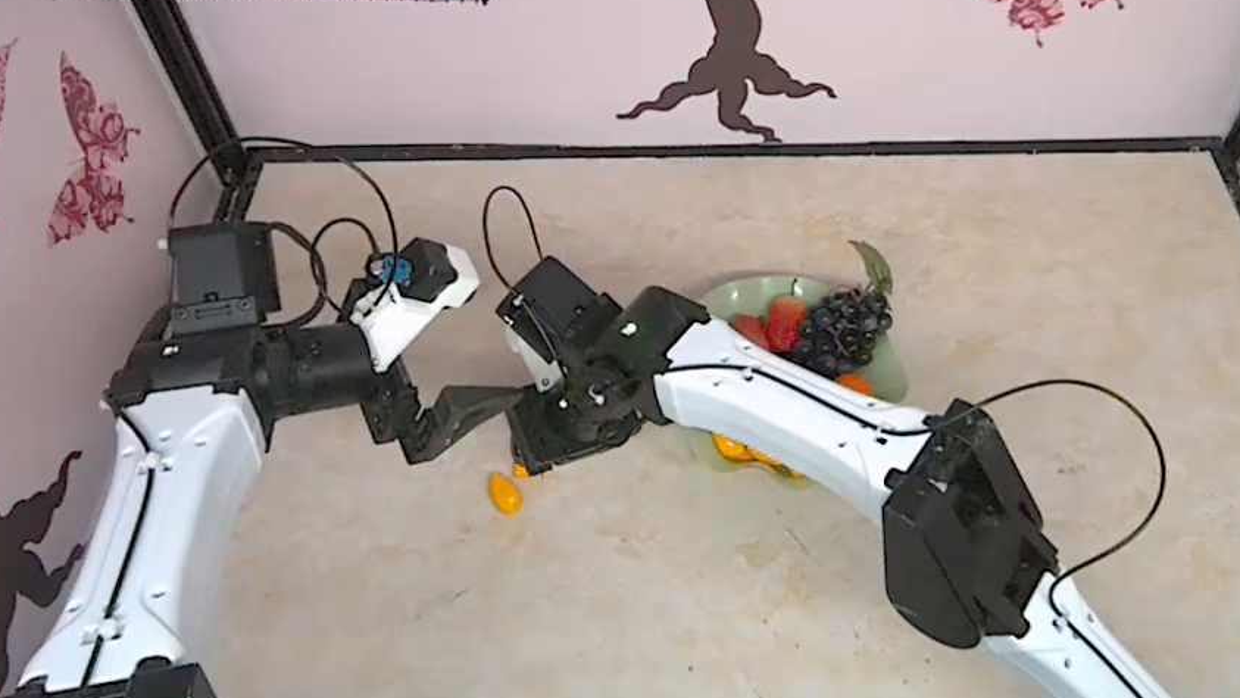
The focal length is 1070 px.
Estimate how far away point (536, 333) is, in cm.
78.6
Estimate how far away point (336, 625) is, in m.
0.894
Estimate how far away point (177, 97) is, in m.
1.152
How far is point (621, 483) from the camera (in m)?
0.975
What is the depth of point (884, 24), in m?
1.166
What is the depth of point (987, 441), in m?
0.627
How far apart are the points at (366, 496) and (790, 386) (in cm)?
48.4
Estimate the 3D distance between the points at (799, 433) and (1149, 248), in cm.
67.0
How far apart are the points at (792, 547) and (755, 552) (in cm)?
3.3
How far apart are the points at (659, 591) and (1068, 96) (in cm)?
73.6
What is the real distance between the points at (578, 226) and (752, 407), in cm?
54.4
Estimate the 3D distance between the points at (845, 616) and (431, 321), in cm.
44.4
